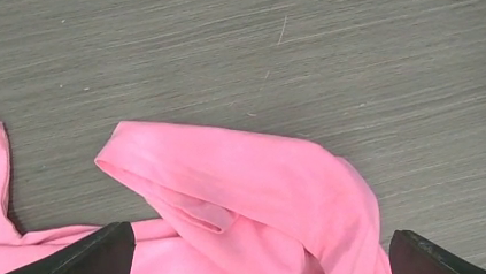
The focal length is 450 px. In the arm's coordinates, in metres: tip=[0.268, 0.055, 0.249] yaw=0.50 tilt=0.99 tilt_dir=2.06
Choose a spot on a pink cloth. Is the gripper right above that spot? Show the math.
Pink cloth: at (269, 217)
Spot straight below the gripper: (255, 238)
Gap right in the image ≈ 0.011 m
Gap up in the image ≈ 0.017 m
Image right, in the arm's axes = (cos(yaw), sin(yaw)) = (cos(0.50), sin(0.50)) = (0.878, 0.479)
Image up, in the arm's axes = (-sin(yaw), cos(yaw)) = (-0.479, 0.878)
Move = gap right × image right + gap up × image up = 0.011 × (0.878, 0.479) + 0.017 × (-0.479, 0.878) = (0.002, 0.020) m
New position = tip + move = (0.268, 0.055) + (0.002, 0.020) = (0.270, 0.075) m
Length of the move = √(0.002² + 0.020²) = 0.02010 m
Lined up (within 0.02 m)? 0.02010 ≥ 0.02, so no
